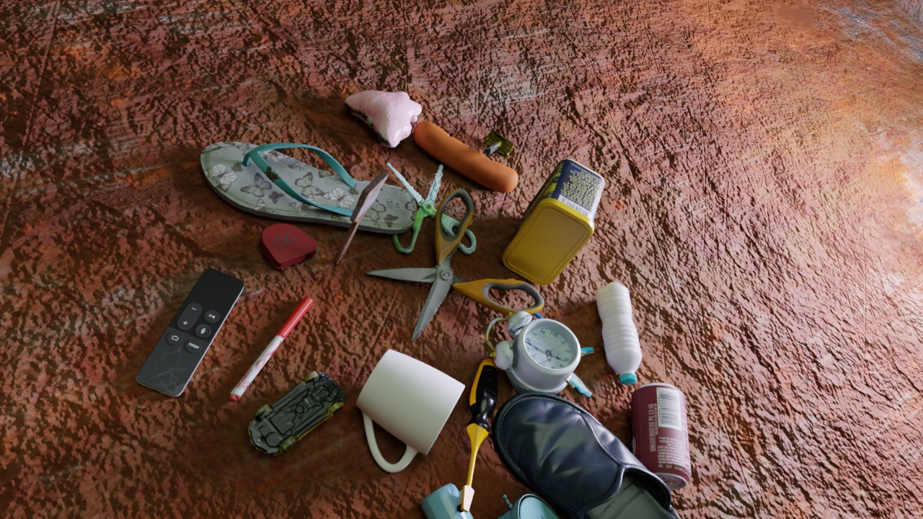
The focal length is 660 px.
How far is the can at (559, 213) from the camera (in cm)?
86.4
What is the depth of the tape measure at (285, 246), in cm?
76.8
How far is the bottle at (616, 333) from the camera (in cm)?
85.8
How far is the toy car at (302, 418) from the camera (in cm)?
65.9
